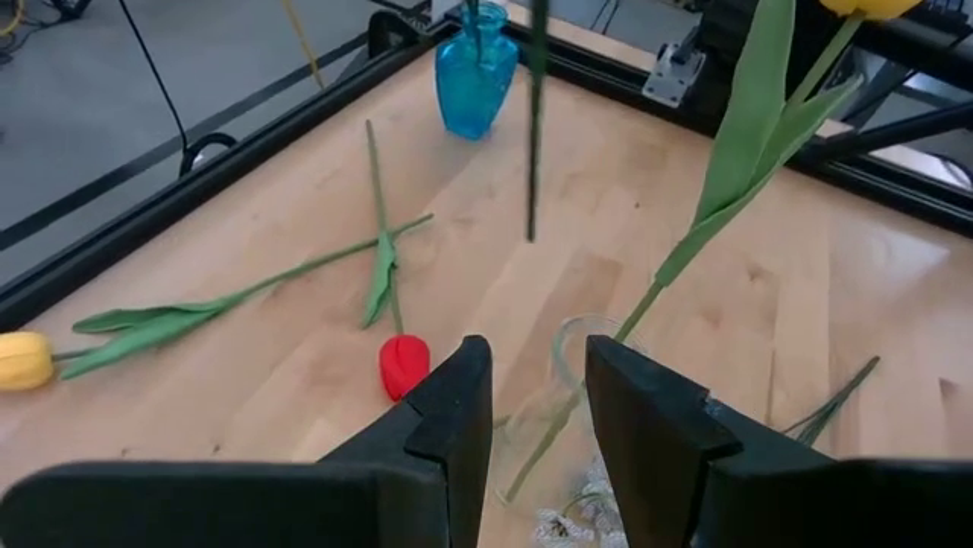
Of the red tulip at (403, 355) and the yellow tulip at (25, 349), the one with less distance to the fingertips is the red tulip.
